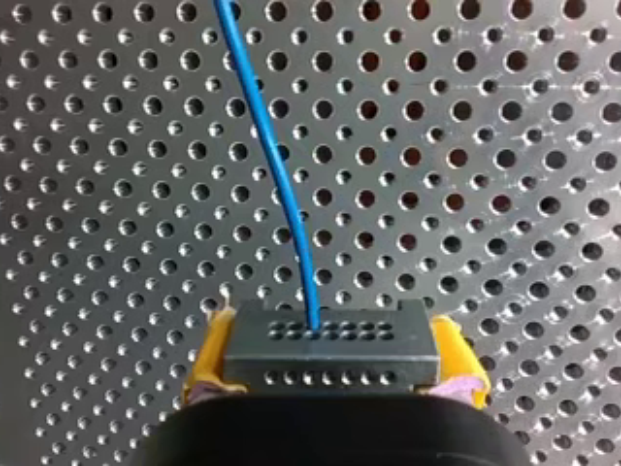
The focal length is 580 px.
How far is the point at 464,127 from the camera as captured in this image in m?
0.253

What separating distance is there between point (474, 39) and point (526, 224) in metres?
0.084

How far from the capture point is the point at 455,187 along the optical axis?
0.262 metres

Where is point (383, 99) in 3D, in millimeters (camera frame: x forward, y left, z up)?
(256, -32, 58)

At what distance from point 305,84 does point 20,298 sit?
7.72 inches

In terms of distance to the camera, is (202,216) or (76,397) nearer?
(202,216)

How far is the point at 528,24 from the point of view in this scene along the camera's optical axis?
0.237 metres

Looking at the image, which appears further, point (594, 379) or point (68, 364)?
point (68, 364)

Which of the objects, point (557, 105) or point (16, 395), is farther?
point (16, 395)

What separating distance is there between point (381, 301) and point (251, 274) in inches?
2.65

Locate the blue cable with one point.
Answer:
(274, 164)

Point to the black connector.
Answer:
[330,350]

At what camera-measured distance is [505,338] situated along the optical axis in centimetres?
27.8

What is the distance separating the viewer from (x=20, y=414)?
350 mm

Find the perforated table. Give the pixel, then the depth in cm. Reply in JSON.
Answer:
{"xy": [538, 195], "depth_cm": 25.6}

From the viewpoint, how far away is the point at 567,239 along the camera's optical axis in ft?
0.850

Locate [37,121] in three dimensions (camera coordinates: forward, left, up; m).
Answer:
(0.290, 0.133, 0.054)

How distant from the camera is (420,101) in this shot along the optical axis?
0.832ft

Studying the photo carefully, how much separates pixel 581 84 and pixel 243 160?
0.490ft

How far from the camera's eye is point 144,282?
30.6 cm
